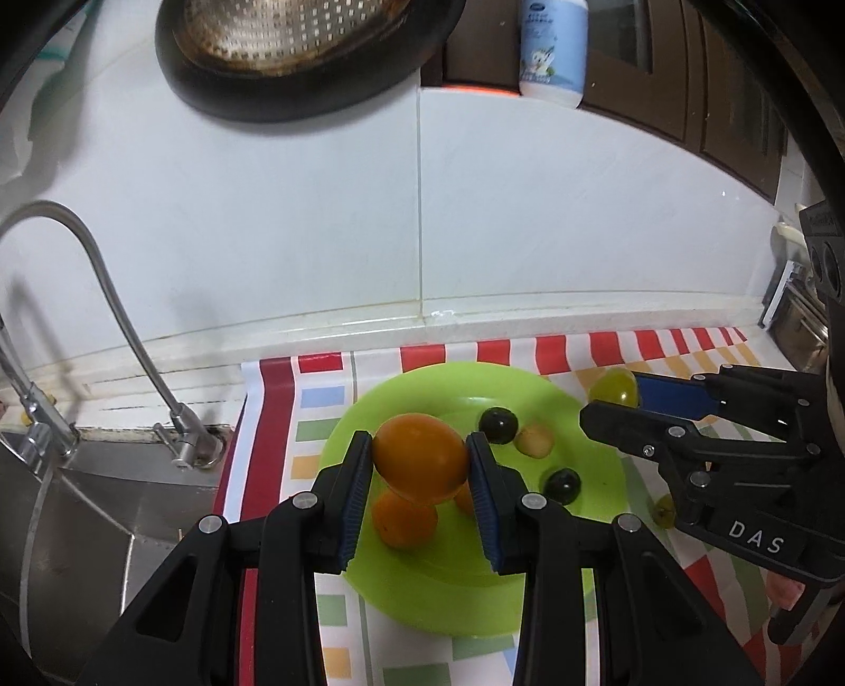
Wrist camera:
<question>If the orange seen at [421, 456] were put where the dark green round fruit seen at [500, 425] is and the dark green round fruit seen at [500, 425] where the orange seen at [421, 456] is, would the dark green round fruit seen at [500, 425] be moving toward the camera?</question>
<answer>yes</answer>
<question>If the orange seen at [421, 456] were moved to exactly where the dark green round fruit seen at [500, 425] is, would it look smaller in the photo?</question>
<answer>yes</answer>
